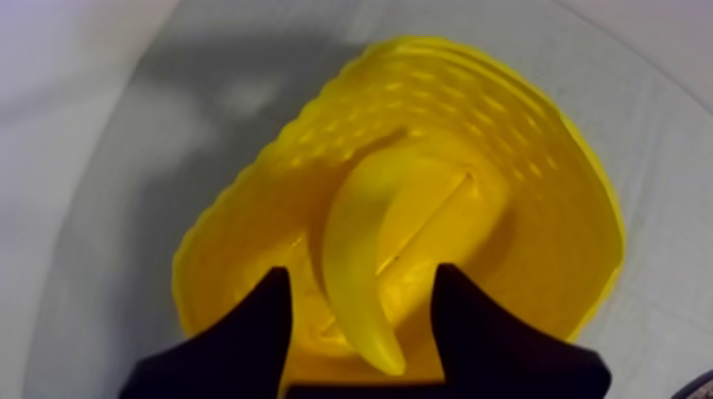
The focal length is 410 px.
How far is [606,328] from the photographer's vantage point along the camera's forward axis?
0.976 ft

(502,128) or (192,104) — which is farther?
(192,104)

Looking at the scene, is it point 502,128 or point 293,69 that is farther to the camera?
point 293,69

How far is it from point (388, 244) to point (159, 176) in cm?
19.3

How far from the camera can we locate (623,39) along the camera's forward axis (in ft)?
1.024

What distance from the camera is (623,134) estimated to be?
1.009ft

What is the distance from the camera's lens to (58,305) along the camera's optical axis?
30.4 cm

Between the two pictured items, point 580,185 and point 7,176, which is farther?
point 7,176

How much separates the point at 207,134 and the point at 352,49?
135 millimetres

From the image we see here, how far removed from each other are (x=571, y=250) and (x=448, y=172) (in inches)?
4.18

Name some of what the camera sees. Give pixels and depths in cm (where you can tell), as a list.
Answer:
- yellow basket (562, 180): 22.8 cm
- banana (355, 228)

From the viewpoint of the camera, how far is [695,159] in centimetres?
30.4

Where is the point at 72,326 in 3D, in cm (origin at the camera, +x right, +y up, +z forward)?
(-26.4, -11.5, 30.3)

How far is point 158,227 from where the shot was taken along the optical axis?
30.7cm

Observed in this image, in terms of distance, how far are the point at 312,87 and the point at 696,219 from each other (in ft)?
1.261

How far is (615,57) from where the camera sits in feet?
1.022

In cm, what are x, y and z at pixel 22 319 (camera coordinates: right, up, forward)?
(-33.4, -11.7, 29.8)

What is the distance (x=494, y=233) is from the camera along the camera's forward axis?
28.6 centimetres
